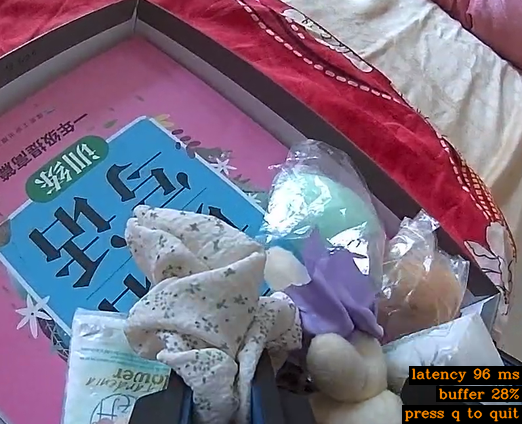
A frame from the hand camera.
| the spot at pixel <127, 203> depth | 19.4 cm. |
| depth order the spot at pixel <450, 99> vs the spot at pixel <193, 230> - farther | The spot at pixel <450, 99>. |
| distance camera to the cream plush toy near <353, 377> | 12.0 cm. |
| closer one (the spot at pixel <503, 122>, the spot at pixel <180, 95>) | The spot at pixel <180, 95>. |
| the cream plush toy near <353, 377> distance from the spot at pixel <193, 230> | 6.9 cm. |
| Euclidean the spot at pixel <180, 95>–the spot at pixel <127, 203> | 8.4 cm. |
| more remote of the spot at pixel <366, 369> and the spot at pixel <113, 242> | The spot at pixel <113, 242>. |
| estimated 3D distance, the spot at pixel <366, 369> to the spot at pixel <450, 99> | 32.6 cm. |
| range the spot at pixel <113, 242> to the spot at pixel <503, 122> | 41.2 cm. |
